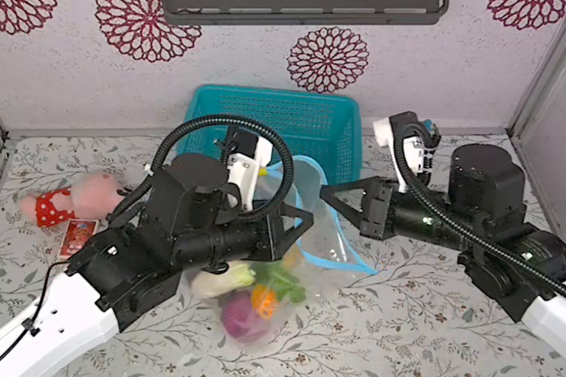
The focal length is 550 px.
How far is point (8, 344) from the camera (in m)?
0.45
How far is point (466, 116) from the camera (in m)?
1.26
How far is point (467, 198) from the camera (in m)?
0.56
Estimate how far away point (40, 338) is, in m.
0.45
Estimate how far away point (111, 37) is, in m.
1.09
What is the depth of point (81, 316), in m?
0.46
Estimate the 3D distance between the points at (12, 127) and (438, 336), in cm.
101.4
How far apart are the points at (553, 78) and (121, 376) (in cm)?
102.5
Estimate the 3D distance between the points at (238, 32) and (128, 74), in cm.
25.1
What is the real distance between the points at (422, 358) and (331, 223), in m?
0.37
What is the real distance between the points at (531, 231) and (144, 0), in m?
0.78
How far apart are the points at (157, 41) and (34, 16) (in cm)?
23.8
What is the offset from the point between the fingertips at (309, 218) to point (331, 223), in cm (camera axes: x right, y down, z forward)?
3.1, 0.8, 2.2
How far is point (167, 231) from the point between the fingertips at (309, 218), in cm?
22.3
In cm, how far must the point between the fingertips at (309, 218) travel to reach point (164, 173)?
23.6
